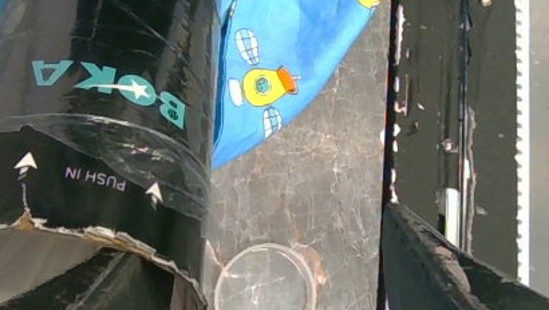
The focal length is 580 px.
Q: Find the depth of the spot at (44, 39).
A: The spot at (44, 39) lies at roughly 13.1 cm from the camera.
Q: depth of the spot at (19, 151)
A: The depth of the spot at (19, 151) is 11.2 cm.
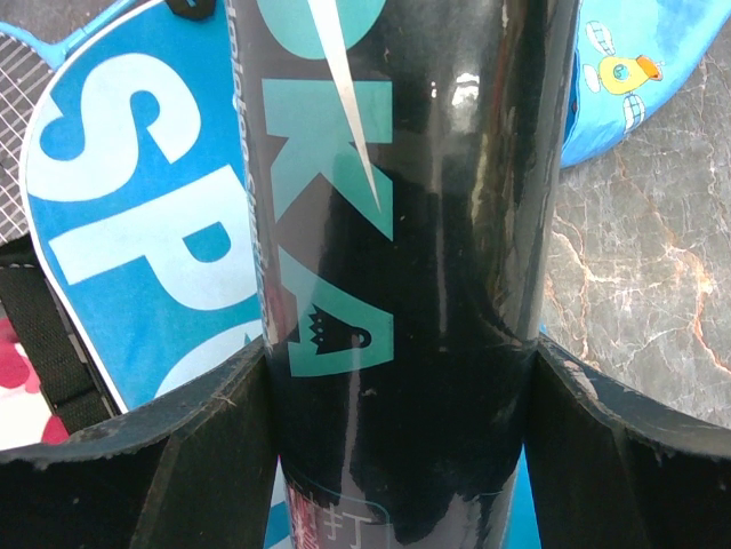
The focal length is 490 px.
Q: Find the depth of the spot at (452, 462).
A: The spot at (452, 462) lies at roughly 10.2 cm from the camera.
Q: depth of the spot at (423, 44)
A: The depth of the spot at (423, 44) is 7.1 cm.
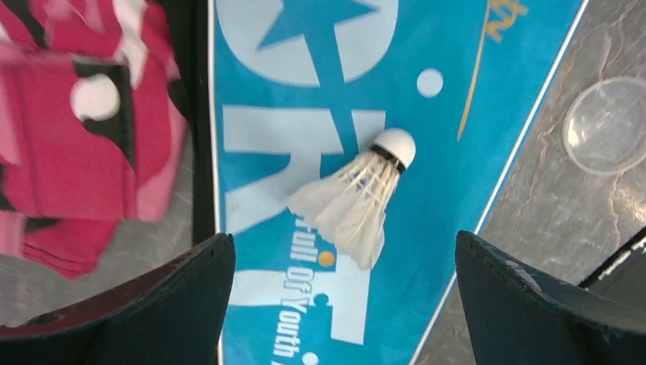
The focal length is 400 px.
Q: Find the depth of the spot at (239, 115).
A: The spot at (239, 115) lies at roughly 24.2 cm from the camera.
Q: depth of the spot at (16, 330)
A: The depth of the spot at (16, 330) is 6.6 cm.
